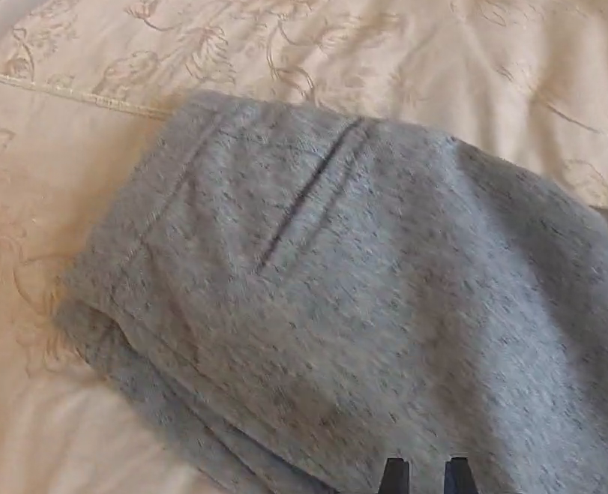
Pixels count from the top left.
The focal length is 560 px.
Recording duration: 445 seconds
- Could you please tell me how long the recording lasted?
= 445 seconds
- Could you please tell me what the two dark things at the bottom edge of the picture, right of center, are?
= They appear to be the tips of the gripper's fingers.
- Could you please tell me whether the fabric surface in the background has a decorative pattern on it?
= Yes, it does.
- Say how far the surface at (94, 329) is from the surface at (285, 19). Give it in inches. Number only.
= 10
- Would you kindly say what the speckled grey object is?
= A folded grey garment
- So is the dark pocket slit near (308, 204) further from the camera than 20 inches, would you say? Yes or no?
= no
